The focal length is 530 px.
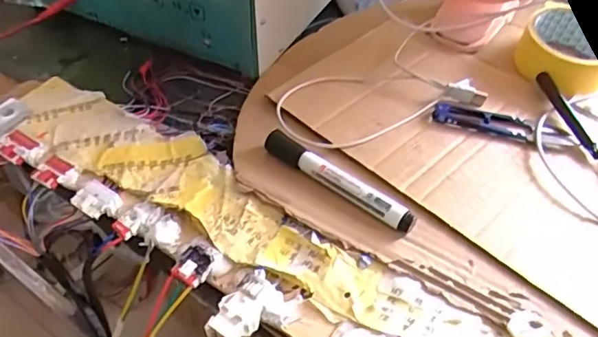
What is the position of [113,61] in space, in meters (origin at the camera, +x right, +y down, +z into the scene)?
(-0.197, -0.114, 0.567)

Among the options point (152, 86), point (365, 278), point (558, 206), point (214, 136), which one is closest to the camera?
point (365, 278)

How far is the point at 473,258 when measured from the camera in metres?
0.37

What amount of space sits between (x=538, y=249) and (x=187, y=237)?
0.25 meters

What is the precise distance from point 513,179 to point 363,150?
0.12m

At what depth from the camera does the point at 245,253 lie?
36.9cm

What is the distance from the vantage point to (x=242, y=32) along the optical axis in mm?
486

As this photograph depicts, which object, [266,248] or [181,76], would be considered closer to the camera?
[266,248]

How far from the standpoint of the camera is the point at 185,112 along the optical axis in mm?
491

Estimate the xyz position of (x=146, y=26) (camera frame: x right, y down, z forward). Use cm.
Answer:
(-15.8, -14.6, 55.0)

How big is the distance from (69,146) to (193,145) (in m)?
0.10

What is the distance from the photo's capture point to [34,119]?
1.504 feet

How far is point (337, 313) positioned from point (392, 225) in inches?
2.97

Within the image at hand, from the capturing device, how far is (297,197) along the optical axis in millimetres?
403

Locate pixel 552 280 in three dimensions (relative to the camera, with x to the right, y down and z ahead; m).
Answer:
(0.172, 0.076, 0.362)

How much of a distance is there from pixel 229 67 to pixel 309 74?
3.14 inches

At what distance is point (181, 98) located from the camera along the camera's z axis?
513mm

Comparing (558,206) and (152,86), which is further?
(152,86)

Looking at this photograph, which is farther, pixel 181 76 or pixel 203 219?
pixel 181 76

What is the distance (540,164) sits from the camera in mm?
439

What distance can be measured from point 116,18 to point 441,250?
40.6 cm

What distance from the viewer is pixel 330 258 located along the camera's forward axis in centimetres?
36.0

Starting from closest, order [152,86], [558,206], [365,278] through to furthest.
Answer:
1. [365,278]
2. [558,206]
3. [152,86]
